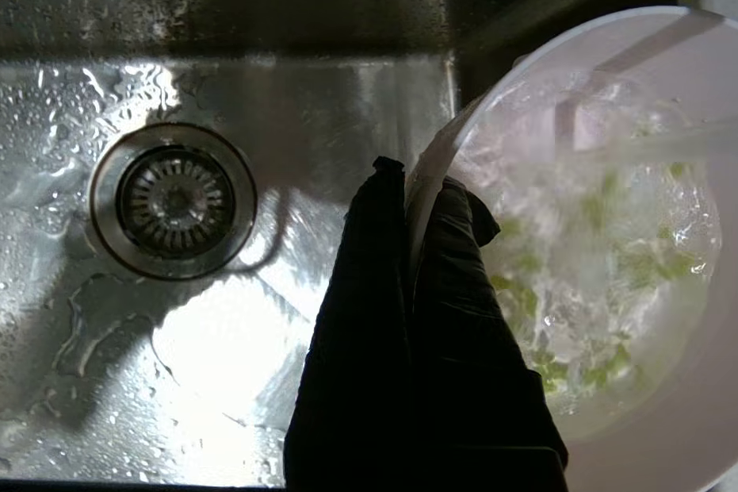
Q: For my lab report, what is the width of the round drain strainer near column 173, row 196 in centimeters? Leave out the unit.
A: 11.4
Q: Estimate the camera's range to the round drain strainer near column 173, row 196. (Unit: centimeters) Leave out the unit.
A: 37.7
